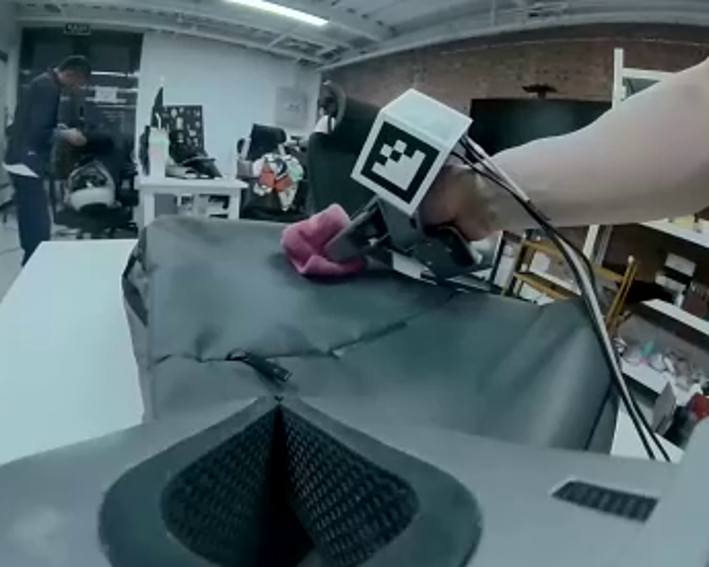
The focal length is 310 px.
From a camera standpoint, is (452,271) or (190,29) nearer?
(452,271)

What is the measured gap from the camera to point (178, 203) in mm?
2333

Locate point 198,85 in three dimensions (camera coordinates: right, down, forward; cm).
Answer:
(-216.0, -291.2, 362.3)

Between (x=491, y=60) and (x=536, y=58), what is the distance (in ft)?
1.598

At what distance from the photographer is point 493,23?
2514 millimetres

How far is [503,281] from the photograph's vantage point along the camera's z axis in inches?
114.84

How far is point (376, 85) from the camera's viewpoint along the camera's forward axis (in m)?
3.960

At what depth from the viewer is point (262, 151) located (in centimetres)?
245.8

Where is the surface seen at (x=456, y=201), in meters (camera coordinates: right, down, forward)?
(0.087, -0.067, 0.262)

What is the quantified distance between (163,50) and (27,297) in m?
4.906

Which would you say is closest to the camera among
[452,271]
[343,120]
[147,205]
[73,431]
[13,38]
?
[73,431]

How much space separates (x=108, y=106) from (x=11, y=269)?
3.172 metres

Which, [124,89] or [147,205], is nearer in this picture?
[147,205]

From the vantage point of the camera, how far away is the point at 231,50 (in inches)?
144.38

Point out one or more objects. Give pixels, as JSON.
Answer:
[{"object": "backpack", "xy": [431, 337]}]

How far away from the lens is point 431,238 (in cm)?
28.4

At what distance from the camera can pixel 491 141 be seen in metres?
2.564

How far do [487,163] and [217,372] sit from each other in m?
0.250
